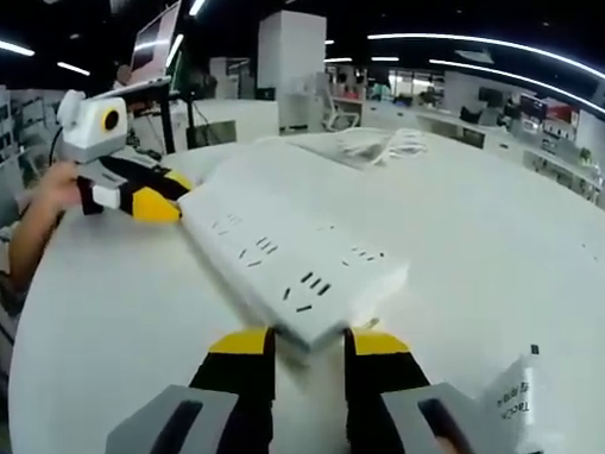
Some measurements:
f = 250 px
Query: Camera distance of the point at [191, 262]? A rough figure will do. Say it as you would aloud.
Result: One hundred eighty-two millimetres.
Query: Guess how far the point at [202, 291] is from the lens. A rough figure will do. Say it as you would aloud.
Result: One hundred fifty-six millimetres.
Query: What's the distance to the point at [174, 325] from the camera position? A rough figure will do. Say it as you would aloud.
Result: One hundred twenty-nine millimetres.
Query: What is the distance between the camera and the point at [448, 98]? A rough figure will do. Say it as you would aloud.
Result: Three thousand five hundred twenty-two millimetres.
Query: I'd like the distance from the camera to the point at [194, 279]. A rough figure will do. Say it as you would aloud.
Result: One hundred sixty-five millimetres.
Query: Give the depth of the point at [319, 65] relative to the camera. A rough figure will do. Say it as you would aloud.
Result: Three thousand four hundred eighty-four millimetres.
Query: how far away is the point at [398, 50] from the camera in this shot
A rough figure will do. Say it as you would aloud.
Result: Three thousand seven hundred sixty-three millimetres.
